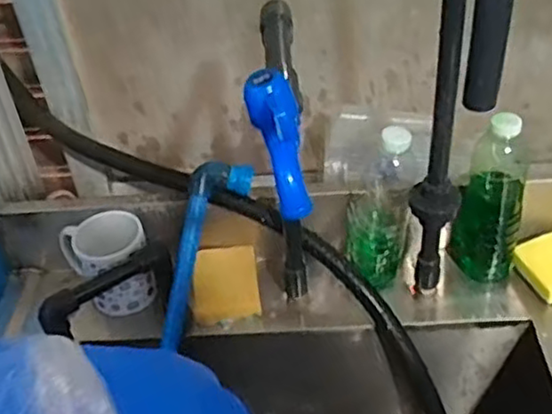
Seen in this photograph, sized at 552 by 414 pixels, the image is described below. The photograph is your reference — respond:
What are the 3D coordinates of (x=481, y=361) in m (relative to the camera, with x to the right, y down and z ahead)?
(0.244, 0.183, 0.793)

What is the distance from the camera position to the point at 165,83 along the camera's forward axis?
847 mm

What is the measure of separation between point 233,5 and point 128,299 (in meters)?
0.364

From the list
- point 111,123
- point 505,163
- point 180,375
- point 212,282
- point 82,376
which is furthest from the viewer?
point 111,123

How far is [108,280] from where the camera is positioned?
2.365 ft

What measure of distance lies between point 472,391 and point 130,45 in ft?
1.955

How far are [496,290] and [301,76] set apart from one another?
354mm

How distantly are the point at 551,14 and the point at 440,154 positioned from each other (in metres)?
0.282

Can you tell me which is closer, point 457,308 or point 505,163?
point 505,163

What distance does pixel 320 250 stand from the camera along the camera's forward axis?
742mm

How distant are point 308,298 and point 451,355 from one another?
7.63 inches

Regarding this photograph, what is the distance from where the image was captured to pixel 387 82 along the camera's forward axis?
0.838 metres

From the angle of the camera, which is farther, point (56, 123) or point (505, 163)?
point (56, 123)

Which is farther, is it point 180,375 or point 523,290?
point 523,290

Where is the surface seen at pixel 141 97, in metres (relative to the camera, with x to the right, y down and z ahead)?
(-0.172, -0.141, 0.868)

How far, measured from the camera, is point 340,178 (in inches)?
31.45

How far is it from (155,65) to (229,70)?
9.2 centimetres

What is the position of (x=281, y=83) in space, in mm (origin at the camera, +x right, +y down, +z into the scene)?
(3, -73, 394)

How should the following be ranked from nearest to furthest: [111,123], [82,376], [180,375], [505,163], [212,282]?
[82,376], [180,375], [505,163], [212,282], [111,123]

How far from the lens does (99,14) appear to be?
80.2cm

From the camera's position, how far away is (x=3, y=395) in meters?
0.371

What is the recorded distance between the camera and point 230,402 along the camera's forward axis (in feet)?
1.699

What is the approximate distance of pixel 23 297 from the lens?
33.09 inches
